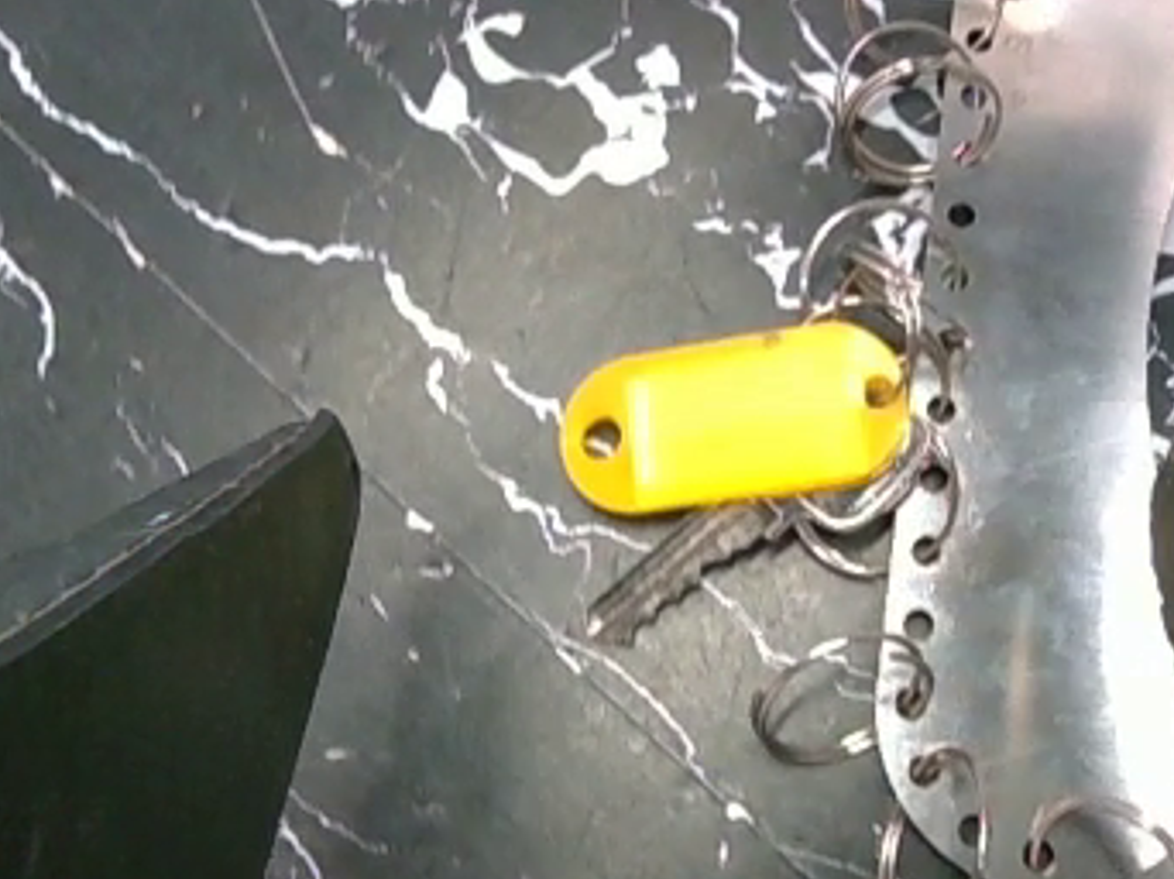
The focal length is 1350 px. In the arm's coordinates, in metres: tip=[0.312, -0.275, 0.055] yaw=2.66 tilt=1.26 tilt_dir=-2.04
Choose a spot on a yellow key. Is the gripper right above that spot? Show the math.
Yellow key: at (736, 413)
Going straight down, the gripper lands at: (752, 543)
Gap right in the image ≈ -0.002 m
Gap up in the image ≈ 0.016 m
Image right, in the arm's axes = (cos(yaw), sin(yaw)) = (cos(2.66), sin(2.66)) = (-0.886, 0.463)
Image up, in the arm's axes = (-sin(yaw), cos(yaw)) = (-0.463, -0.886)
Move = gap right · image right + gap up · image up = -0.002 · (-0.886, 0.463) + 0.016 · (-0.463, -0.886) = (-0.006, -0.015) m
New position = tip + move = (0.312, -0.275) + (-0.006, -0.015) = (0.306, -0.290) m
Length of the move = √((-0.006)² + (-0.015)²) = 0.016 m
Lined up (within 0.02 m)? 0.016 < 0.02, so yes
